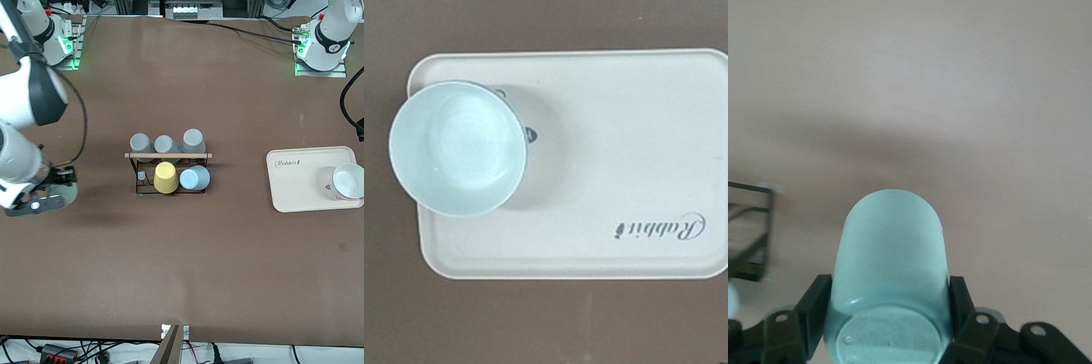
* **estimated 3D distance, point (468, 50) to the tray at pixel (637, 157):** 18.6cm
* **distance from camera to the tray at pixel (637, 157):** 56.9cm
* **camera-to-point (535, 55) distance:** 55.3cm
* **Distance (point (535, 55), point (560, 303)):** 24.8cm
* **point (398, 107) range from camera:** 58.3cm
